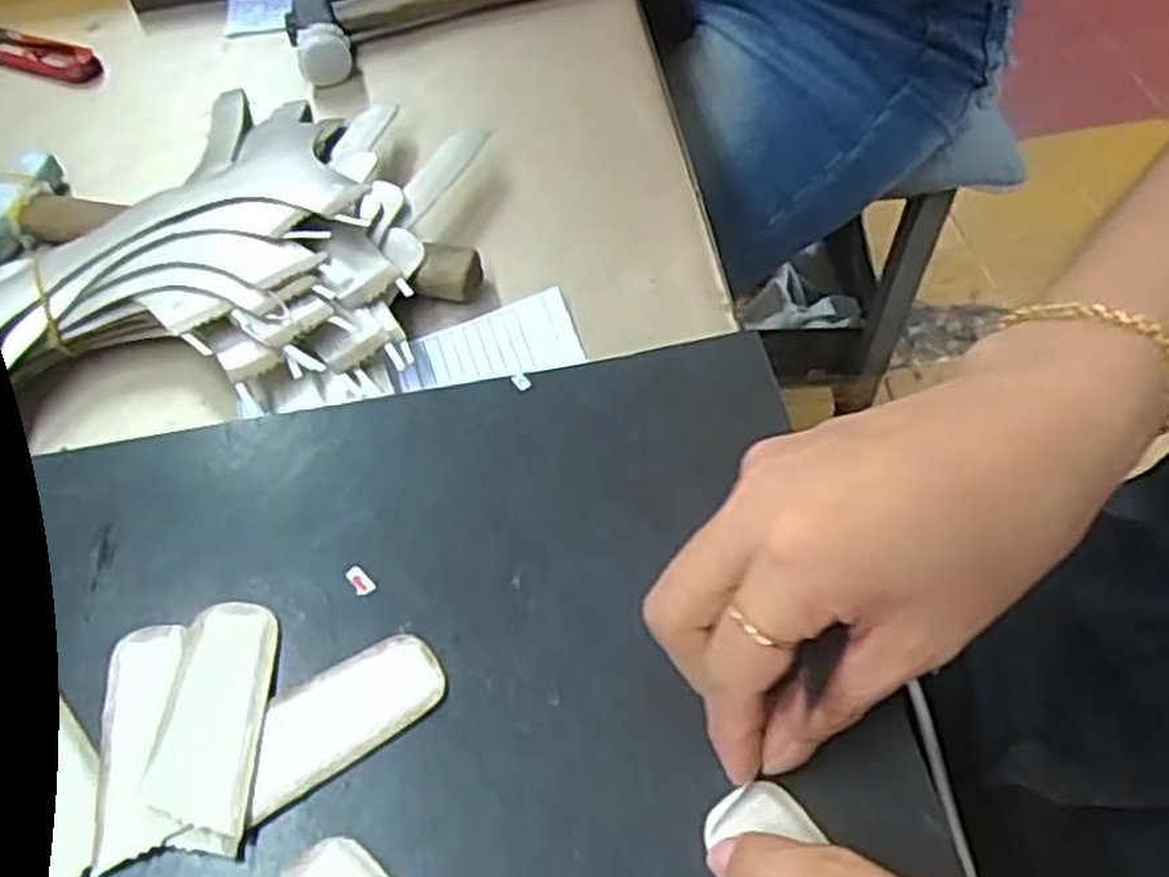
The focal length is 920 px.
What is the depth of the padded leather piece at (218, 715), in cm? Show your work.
Edges: (233, 602), (188, 849)
True span: about 7.9 cm
Span in pixels = sqrt((233 - 188)^2 + (849 - 602)^2) = 251 px
Depth = focal length * true span / span in pixels = 920 * 7.9 / 251 = 29.0 cm
